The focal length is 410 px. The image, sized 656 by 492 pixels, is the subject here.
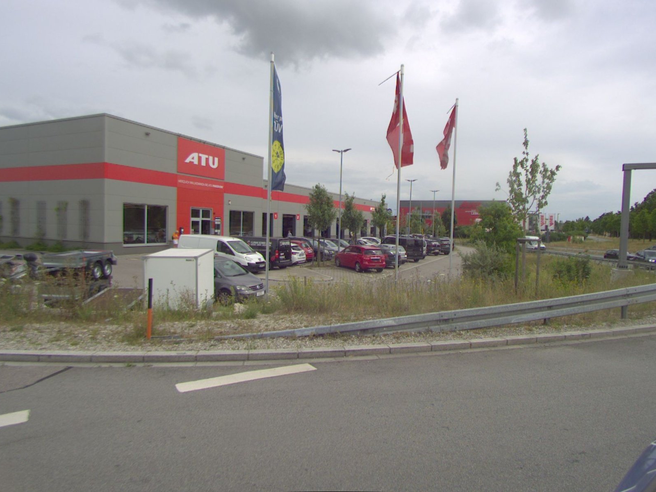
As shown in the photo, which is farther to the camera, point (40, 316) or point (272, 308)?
point (272, 308)

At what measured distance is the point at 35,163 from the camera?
30166mm

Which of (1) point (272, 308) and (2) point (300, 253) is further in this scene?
(2) point (300, 253)

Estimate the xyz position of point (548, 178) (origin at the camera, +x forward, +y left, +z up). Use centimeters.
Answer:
(1198, -660, 194)

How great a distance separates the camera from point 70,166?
1117 inches

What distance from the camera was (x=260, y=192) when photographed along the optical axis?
138ft

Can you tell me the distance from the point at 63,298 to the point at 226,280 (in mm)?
6535

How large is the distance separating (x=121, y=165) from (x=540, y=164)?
25988 mm

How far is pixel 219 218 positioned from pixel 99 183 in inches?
441

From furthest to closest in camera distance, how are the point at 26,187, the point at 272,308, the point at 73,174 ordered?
the point at 26,187 > the point at 73,174 > the point at 272,308

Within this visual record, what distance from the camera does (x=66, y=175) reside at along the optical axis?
28621mm

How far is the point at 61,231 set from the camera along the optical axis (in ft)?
95.0

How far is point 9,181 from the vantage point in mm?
31729

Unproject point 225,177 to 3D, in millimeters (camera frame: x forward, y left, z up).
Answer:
(37274, 9322, 5985)

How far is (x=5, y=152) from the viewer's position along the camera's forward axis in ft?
104

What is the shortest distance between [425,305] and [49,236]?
100 feet

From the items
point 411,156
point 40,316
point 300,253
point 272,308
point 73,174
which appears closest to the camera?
point 40,316

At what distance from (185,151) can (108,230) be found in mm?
9006

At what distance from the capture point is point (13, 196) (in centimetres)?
3134

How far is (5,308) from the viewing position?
7.63 m

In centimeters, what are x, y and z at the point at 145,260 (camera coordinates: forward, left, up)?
(1079, 477, -36)

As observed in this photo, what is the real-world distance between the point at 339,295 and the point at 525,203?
6.42 metres

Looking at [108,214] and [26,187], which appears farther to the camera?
[26,187]
